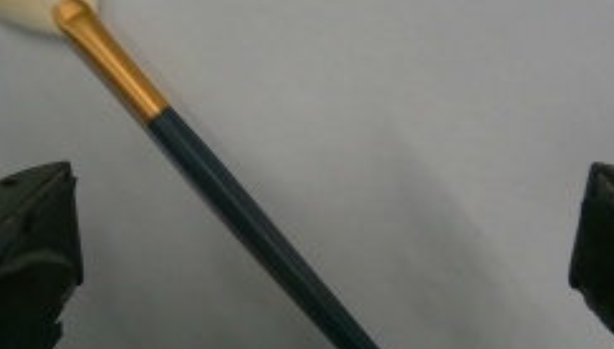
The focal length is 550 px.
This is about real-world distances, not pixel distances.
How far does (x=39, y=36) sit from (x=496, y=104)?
11.4 centimetres

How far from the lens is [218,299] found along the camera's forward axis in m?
0.130

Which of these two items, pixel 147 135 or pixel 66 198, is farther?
pixel 147 135

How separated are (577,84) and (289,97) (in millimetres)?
72

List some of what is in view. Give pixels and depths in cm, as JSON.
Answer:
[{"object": "brush", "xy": [243, 201], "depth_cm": 13.0}]

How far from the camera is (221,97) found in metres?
0.133

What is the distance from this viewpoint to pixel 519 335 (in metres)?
0.136

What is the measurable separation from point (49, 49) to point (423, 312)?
0.364 ft

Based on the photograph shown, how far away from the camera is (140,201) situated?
0.130m

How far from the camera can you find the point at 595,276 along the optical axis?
8.8 centimetres

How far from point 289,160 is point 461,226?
0.146 ft

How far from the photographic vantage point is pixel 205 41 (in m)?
0.133

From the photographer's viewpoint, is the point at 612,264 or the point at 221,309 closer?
the point at 612,264

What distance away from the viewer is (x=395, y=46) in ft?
0.449

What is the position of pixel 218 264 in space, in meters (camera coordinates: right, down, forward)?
(-0.021, 0.021, 0.131)

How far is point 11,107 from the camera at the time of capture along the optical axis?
0.129m

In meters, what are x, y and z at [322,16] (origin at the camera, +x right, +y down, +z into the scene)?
(0.004, -0.039, 0.136)
